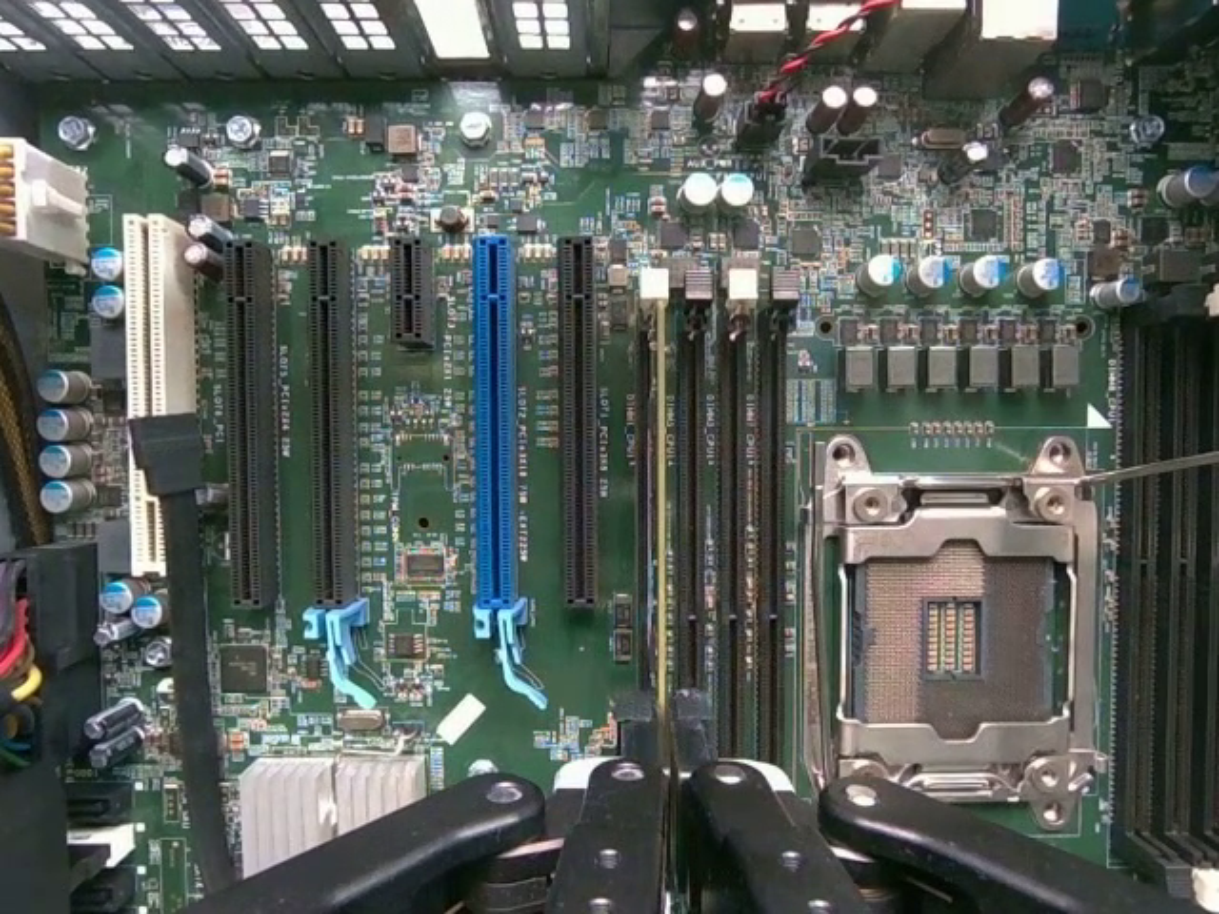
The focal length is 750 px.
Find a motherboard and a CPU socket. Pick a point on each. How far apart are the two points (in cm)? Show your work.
Motherboard: pixel (440, 381), depth ≈ 19.0 cm
CPU socket: pixel (953, 638), depth ≈ 19.2 cm
Gap across the image ≈ 14.6 cm
Depth gap = 19.2 - 19.0 = 0.2 cm
Total distance = √(gap across the image² + depth gap²) = √(14.6² + 0.2²) = 14.6 cm
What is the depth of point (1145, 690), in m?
0.191
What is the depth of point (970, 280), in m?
0.185
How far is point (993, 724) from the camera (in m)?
0.189
